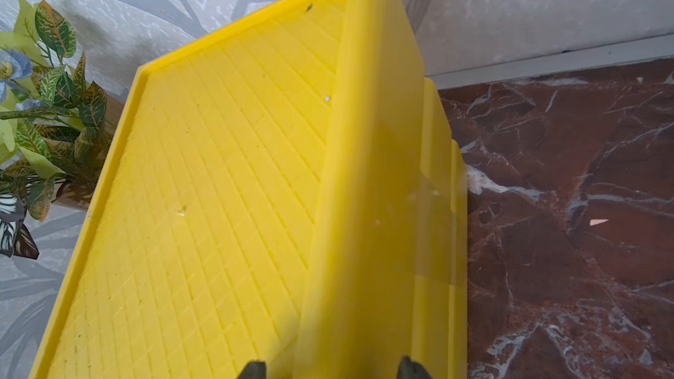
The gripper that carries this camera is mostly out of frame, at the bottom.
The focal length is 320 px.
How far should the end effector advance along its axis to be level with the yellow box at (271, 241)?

1.6 inches

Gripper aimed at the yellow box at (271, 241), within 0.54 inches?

No

